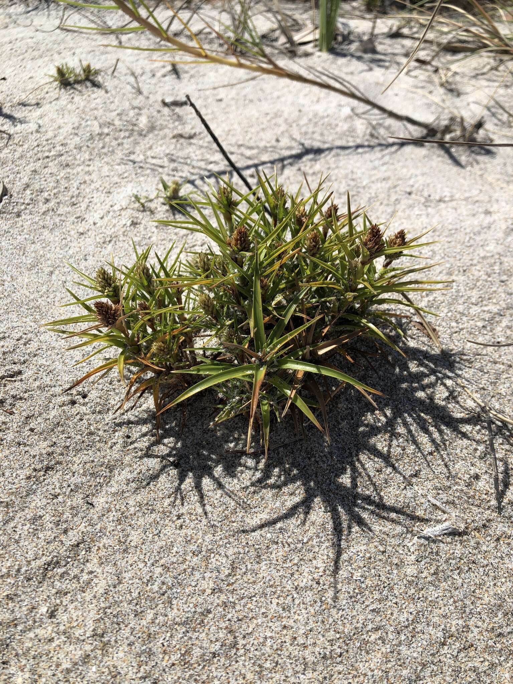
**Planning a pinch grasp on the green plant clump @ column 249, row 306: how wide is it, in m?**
0.200

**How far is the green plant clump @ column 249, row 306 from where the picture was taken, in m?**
0.339

